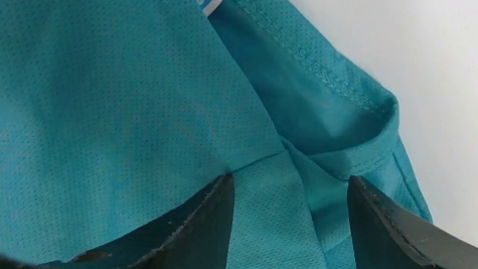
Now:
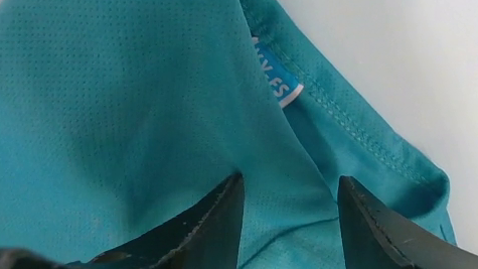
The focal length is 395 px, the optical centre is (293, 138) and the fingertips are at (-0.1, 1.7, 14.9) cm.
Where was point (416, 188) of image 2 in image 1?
[365, 115]
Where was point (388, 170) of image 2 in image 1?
[333, 94]
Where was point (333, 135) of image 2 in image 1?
[266, 51]
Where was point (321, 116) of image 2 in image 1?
[250, 28]
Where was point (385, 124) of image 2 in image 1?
[324, 39]
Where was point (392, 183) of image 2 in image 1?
[339, 110]
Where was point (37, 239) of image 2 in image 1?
out of view
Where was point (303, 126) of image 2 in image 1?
[229, 38]
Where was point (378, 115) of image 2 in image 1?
[315, 29]
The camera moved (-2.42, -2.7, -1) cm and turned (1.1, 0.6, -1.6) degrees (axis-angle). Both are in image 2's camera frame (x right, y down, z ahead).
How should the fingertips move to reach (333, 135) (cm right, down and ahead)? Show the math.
In image 1: (266, 51)
Lens distortion: small
Without the rotation = (266, 51) rotated by (-1.1, -0.6, 1.6) degrees = (264, 58)
Parallax in y = 58 - 135 = -77 px
Pixels from centre = 58 - 138 = -80 px
Depth = (focal length · move down - pixels from centre · move ahead) / parallax = (395 · (-2.7) - (-80) · (-1)) / (-77) = (-1066.5 - 80) / (-77) = -1146.5 / (-77) = 14.9 cm
Right of the camera = (x - centre x) · depth / focal length = (333 - 293) · 14.9 / 395 = 1.5 cm
Down from the camera = (y - centre y) · depth / focal length = (135 - 138) · 14.9 / 395 = -0.1 cm
Offset = (right, down, depth) - fingertips = (1.5, -0.1, 14.9) - (-0.1, 1.7, 14.9) = (1.6, -1.8, 0.0) cm
Between the fingers? maybe
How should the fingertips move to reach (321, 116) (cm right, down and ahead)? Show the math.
In image 1: (250, 28)
Lens distortion: small
Without the rotation = (250, 28) rotated by (-1.1, -0.6, 1.6) degrees = (249, 35)
Parallax in y = 35 - 116 = -81 px
Pixels from centre = 35 - 138 = -103 px
Depth = (focal length · move down - pixels from centre · move ahead) / parallax = (395 · (-2.7) - (-103) · (-1)) / (-81) = (-1066.5 - 103) / (-81) = -1169.5 / (-81) = 14.4 cm
Right of the camera = (x - centre x) · depth / focal length = (321 - 293) · 14.4 / 395 = 1.0 cm
Down from the camera = (y - centre y) · depth / focal length = (116 - 138) · 14.4 / 395 = -0.8 cm
Offset = (right, down, depth) - fingertips = (1.0, -0.8, 14.4) - (-0.1, 1.7, 14.9) = (1.1, -2.5, -0.5) cm
Between the fingers? no
